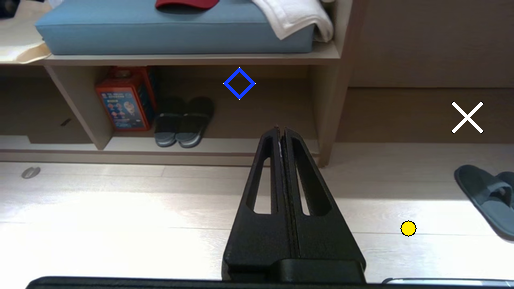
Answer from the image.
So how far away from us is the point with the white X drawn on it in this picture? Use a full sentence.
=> The depth of the point with the white X drawn on it is 1.125 m.
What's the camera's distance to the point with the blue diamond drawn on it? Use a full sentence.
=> The estimated depth of the point with the blue diamond drawn on it from the camera is 1.228 m.
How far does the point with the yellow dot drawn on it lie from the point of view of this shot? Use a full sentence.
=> From the look of it, the point with the yellow dot drawn on it is 0.785 m from the camera.
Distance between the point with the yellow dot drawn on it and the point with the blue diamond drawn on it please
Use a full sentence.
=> From the point with the yellow dot drawn on it to the point with the blue diamond drawn on it it is 0.888 m.
